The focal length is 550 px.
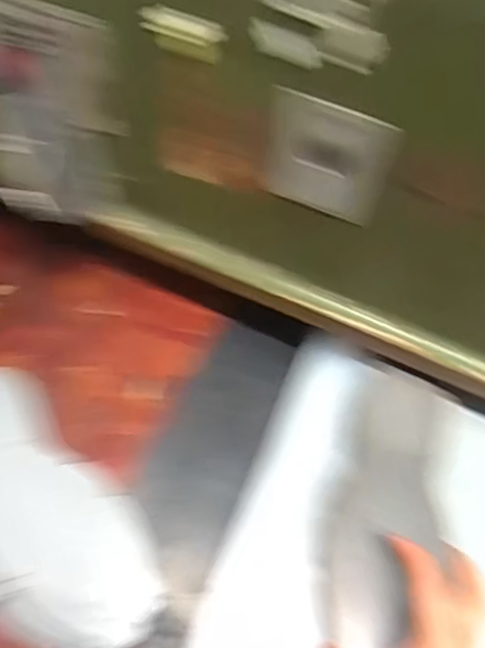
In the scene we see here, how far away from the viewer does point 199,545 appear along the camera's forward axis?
0.439 meters

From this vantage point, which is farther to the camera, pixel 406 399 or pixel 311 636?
pixel 406 399

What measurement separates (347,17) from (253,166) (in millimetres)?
130

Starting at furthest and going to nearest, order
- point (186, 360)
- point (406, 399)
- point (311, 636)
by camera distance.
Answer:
point (186, 360)
point (406, 399)
point (311, 636)

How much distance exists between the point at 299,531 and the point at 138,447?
157 mm

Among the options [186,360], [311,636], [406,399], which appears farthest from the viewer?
[186,360]

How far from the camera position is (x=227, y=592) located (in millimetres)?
423

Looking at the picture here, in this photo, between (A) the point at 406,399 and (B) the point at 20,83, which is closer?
(B) the point at 20,83

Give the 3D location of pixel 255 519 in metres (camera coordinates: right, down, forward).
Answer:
(0.011, 0.162, 0.452)

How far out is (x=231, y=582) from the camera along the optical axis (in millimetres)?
427

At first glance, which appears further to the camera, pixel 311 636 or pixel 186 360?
pixel 186 360

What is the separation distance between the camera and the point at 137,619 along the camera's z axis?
0.406 m

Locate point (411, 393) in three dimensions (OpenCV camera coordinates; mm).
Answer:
(153, 63, 496)

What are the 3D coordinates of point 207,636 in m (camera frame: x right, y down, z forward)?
(-0.026, 0.235, 0.408)

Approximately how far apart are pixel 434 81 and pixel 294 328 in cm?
26.7

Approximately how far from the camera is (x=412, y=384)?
1.649ft

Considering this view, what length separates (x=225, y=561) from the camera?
1.425 ft

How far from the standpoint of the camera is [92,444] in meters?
0.479

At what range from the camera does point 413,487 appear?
1.458ft

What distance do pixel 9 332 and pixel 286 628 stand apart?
1.255 feet

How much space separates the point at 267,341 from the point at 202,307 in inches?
3.24

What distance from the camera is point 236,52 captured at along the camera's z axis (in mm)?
369

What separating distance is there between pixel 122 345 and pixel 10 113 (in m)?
0.238
